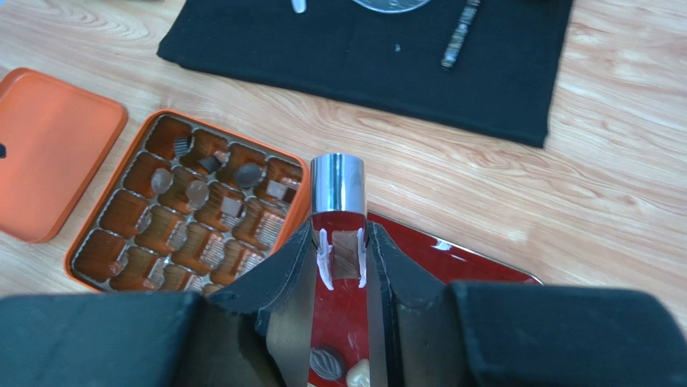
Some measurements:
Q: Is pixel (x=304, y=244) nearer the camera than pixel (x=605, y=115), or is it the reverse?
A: Pixel (x=304, y=244).
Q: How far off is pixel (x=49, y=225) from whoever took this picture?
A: Roughly 38.7 centimeters.
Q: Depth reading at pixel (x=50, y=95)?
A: Roughly 43.8 centimeters.
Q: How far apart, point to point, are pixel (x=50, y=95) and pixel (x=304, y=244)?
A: Roughly 50.2 centimeters.
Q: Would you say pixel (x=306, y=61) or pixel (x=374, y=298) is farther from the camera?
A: Pixel (x=306, y=61).
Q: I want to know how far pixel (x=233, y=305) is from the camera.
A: Roughly 6.8 centimeters.
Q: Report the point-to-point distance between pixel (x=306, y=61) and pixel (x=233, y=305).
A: Roughly 38.3 centimeters.
